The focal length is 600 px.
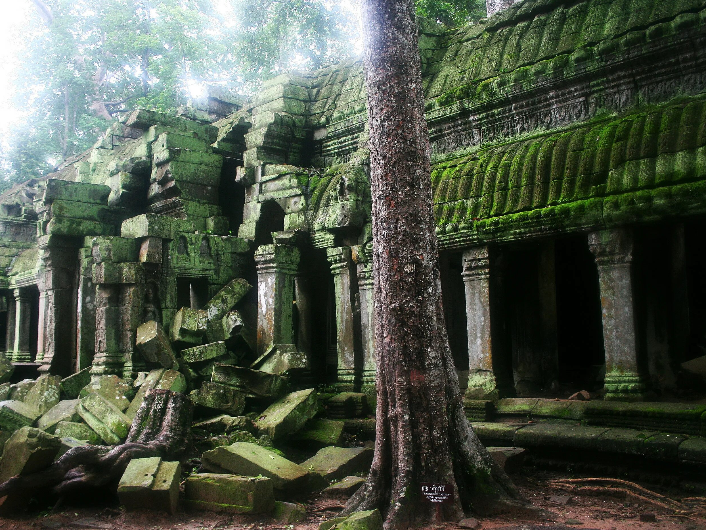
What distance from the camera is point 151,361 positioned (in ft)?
24.6

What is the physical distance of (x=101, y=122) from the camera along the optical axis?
24.5m

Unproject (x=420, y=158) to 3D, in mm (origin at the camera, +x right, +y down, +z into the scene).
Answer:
(520, -821, 4663)

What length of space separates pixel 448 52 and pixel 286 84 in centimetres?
272

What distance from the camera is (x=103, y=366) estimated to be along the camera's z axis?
7.88 m

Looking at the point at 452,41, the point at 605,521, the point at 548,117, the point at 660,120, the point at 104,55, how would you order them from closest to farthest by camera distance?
the point at 605,521
the point at 660,120
the point at 548,117
the point at 452,41
the point at 104,55

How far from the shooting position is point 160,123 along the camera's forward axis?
34.4 feet

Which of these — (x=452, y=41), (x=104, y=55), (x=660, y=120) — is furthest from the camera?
(x=104, y=55)

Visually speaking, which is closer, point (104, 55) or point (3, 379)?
point (3, 379)

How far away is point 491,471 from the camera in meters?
4.39

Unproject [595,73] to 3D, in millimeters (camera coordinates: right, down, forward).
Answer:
(2720, -2141, 6867)

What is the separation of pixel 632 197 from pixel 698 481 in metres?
2.48

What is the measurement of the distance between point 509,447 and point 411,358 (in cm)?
174

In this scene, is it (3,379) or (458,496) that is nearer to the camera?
(458,496)

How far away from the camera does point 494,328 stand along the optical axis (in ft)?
22.3

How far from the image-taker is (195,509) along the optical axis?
4.73m

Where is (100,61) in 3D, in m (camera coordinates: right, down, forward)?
(-10.71, -8.63, 25.31)

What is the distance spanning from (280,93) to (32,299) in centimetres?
782

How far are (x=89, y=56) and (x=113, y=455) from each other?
80.6 ft

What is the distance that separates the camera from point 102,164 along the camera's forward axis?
12979 millimetres

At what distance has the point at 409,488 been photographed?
4161 mm

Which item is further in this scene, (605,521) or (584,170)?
(584,170)

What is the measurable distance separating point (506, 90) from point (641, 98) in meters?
1.53
